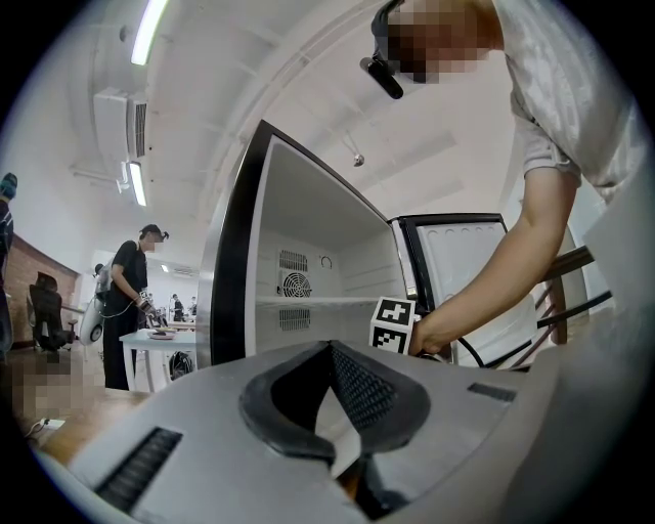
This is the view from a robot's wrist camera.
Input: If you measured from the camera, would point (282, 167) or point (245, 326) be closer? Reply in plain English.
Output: I'd say point (245, 326).
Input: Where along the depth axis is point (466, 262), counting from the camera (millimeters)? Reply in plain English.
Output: Looks like 350 mm.
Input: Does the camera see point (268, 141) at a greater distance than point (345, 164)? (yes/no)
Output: no
